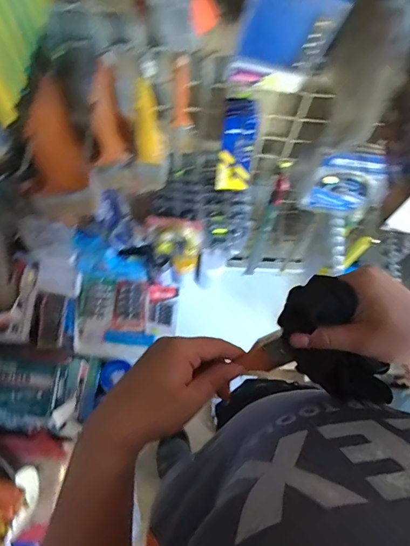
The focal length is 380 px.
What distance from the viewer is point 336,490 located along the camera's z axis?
8.47 inches

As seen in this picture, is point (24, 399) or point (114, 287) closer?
point (24, 399)

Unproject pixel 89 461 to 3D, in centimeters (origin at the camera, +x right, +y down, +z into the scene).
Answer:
(-9.5, 15.5, 31.3)

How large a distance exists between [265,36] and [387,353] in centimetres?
36.1

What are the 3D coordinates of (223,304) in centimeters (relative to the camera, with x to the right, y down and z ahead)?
(5.3, 9.3, 112.3)

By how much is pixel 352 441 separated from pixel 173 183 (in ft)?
1.824

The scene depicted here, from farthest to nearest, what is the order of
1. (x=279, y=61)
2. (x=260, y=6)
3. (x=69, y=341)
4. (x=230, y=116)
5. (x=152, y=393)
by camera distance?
1. (x=69, y=341)
2. (x=230, y=116)
3. (x=279, y=61)
4. (x=260, y=6)
5. (x=152, y=393)

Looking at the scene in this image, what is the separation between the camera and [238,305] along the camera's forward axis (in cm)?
113.4

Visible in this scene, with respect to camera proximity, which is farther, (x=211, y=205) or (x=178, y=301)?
(x=178, y=301)

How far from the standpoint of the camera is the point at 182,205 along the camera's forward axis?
0.720 m

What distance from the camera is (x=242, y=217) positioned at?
0.729 m

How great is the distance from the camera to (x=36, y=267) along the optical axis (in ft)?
3.330

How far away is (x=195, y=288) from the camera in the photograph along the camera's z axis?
1.110 m

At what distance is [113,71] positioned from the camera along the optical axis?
53.3cm

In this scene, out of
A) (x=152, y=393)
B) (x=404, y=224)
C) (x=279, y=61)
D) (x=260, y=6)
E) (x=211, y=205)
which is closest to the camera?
(x=152, y=393)

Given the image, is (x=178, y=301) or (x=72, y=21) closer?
(x=72, y=21)

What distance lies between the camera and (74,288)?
1042 millimetres

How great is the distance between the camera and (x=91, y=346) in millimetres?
1057

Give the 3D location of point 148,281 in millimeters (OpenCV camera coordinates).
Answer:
(-163, 24, 1104)

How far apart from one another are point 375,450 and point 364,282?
137mm

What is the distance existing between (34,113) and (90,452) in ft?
1.377

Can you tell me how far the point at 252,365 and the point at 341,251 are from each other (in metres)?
0.483

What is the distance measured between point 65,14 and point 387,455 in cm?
56.8
